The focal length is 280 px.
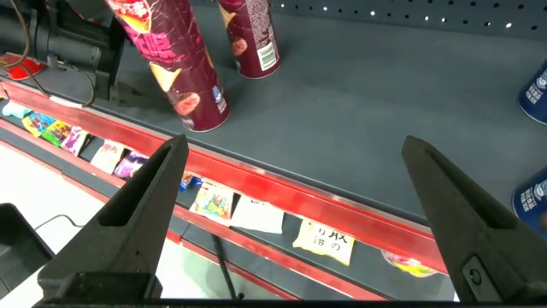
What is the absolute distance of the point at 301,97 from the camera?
0.35 m

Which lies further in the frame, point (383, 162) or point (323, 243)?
point (323, 243)

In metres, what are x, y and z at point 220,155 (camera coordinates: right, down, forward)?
(-0.059, 0.002, 0.320)

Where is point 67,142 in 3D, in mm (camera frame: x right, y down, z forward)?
(-711, -38, 975)

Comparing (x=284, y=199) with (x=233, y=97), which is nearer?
(x=284, y=199)

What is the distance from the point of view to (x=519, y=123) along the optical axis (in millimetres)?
284

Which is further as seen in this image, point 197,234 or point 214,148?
point 197,234

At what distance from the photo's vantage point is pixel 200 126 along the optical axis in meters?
0.34

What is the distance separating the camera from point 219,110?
331mm

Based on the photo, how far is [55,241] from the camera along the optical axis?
4.537 feet

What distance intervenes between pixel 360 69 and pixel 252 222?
0.46m

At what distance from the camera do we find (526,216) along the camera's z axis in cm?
21.1

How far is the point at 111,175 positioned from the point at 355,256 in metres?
0.75

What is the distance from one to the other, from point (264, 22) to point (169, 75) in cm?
13.8

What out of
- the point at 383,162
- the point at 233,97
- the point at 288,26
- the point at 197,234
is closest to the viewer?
the point at 383,162

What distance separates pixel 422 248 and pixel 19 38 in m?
0.47

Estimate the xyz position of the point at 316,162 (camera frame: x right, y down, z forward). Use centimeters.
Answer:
(4.6, 1.0, 29.2)

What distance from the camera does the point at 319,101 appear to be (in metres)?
0.35

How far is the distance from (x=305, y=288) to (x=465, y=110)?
33.04 inches

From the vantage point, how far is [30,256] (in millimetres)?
467

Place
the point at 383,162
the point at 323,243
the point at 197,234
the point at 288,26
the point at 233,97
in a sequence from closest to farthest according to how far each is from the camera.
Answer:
the point at 383,162 → the point at 233,97 → the point at 288,26 → the point at 323,243 → the point at 197,234

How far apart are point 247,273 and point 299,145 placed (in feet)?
2.82

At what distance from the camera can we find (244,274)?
1.04m
